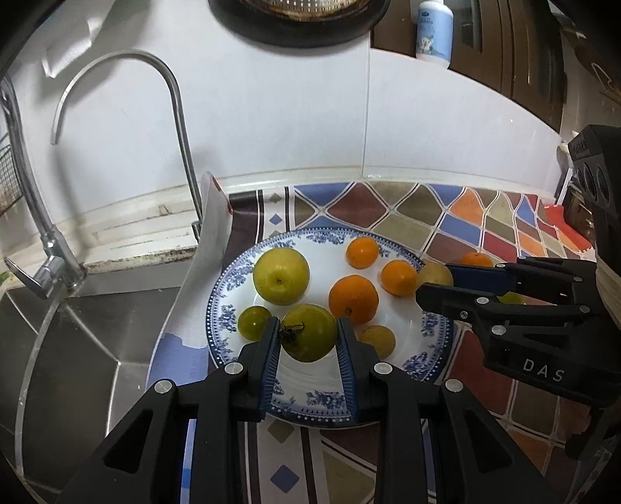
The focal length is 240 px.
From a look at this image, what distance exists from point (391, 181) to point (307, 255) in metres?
0.184

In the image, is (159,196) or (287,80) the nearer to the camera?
(287,80)

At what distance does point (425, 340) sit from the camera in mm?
170

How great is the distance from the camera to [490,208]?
359mm

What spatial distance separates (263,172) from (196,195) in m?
0.120

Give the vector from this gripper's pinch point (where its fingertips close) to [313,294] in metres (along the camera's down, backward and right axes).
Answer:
(-0.005, -0.090, 0.006)

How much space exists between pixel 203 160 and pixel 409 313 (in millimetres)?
312

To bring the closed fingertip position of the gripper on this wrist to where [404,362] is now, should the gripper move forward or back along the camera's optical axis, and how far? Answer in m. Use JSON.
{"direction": "forward", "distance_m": 0.028}

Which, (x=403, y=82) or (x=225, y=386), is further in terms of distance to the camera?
(x=403, y=82)

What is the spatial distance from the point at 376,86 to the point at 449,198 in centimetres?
22.0

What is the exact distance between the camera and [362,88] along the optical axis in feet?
0.823

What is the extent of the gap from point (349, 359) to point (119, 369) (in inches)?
19.28

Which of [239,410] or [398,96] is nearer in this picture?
[239,410]

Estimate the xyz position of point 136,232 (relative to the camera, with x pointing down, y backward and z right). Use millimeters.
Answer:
(-50, -308, -275)

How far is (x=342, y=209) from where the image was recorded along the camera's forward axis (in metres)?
0.333

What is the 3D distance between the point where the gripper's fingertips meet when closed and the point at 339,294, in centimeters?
5.5

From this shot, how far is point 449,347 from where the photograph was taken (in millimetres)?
157

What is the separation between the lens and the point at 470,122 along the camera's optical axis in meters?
0.289

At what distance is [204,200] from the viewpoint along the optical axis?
0.749ft

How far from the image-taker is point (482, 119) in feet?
0.934

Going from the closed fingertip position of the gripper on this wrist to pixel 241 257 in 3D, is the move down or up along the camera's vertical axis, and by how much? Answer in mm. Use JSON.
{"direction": "up", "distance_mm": 41}

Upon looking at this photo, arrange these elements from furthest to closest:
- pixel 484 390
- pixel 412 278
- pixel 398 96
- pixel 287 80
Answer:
1. pixel 398 96
2. pixel 287 80
3. pixel 412 278
4. pixel 484 390

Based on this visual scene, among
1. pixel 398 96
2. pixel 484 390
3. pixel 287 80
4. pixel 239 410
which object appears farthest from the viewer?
pixel 398 96

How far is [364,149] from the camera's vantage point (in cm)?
31.4

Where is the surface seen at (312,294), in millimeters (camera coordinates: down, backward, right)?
(30, -221, 4)

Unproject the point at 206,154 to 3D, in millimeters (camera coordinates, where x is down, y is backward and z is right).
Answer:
(-148, -280, -137)

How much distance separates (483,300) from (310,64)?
1.014ft
